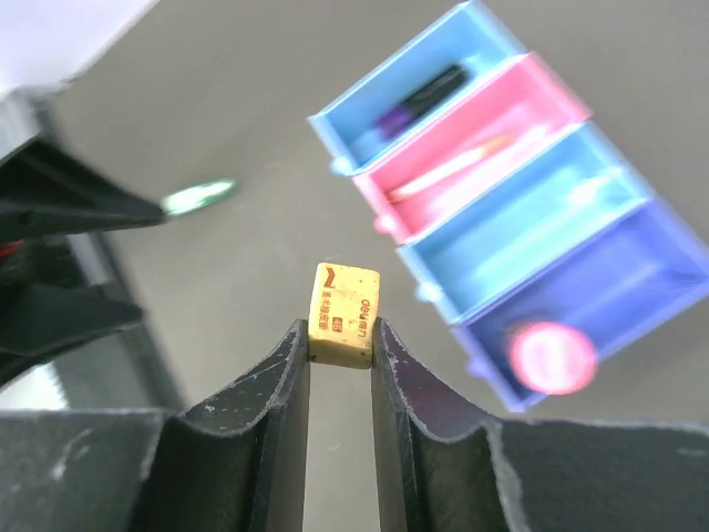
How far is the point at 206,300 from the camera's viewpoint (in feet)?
1.606

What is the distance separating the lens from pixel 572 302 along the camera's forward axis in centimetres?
37.5

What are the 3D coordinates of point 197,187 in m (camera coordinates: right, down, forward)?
(-0.181, -0.095, 0.501)

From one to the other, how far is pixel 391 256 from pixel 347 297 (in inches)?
11.50

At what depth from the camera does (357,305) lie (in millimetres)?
143

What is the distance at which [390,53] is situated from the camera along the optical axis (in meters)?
0.465

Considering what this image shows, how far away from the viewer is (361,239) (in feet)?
1.460

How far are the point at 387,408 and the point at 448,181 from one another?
36.0 centimetres

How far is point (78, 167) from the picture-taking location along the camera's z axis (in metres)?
0.251

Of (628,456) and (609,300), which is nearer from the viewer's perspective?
(628,456)

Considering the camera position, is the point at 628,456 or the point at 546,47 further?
the point at 546,47

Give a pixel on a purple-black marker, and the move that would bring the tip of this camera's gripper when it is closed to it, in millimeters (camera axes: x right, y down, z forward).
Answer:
(423,93), offset (73, -195, 280)

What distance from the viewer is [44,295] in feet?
0.963

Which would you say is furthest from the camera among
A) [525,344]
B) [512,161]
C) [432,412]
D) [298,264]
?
[298,264]

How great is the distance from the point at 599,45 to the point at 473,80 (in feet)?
0.384

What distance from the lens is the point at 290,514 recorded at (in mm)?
86

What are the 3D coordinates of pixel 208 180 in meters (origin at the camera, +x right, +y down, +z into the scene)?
(-0.172, -0.106, 0.512)

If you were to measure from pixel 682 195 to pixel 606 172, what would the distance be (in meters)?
0.088

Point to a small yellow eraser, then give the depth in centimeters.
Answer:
[345,314], 14.1 centimeters
